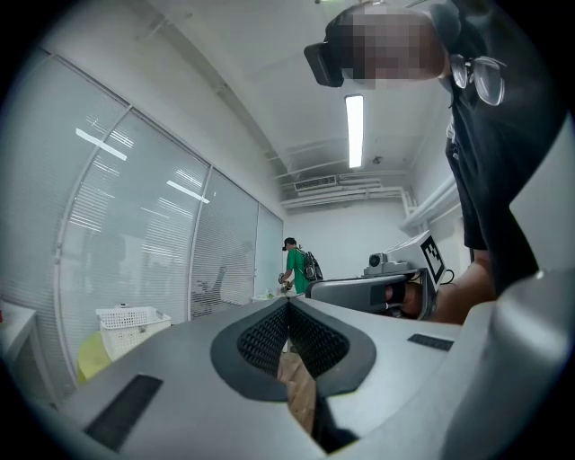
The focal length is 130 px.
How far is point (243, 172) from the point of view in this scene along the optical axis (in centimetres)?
200.1

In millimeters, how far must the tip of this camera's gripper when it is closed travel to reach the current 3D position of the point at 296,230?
3199

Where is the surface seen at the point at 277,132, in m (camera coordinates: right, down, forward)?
(-0.180, -1.682, 2.022)

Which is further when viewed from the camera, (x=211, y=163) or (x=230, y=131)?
(x=230, y=131)

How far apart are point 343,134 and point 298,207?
6.504ft

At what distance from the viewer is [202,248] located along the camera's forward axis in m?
1.26

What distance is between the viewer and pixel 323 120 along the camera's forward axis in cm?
181.9

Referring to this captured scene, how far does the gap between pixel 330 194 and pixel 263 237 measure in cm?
169.1

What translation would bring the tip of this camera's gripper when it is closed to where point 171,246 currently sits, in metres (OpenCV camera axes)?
(-1.024, 0.087, 0.856)

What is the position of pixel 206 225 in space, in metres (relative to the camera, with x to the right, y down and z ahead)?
(-0.876, -0.050, 1.331)

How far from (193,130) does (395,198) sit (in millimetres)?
3996

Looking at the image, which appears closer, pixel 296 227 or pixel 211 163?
pixel 211 163

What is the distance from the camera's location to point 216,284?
1.35 metres

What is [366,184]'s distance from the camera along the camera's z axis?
2.56m

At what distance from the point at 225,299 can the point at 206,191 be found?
4.154 ft

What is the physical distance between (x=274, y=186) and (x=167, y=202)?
228.9cm

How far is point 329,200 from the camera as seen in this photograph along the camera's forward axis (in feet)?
9.67

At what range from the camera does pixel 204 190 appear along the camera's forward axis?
1.33 meters

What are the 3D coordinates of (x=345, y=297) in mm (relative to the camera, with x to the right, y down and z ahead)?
(54, 63, 113)

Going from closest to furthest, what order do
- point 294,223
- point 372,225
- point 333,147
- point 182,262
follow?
point 182,262 → point 333,147 → point 372,225 → point 294,223

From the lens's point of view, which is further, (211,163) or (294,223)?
(294,223)

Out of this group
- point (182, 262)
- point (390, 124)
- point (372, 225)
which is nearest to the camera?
point (182, 262)

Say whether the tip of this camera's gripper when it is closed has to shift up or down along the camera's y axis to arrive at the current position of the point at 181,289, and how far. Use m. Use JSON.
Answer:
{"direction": "down", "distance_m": 0.484}

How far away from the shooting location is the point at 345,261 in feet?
8.94

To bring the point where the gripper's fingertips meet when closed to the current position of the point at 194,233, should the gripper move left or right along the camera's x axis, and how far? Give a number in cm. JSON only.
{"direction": "left", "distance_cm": 92.8}

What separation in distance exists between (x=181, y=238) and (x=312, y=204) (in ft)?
8.79

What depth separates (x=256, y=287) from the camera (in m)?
2.01
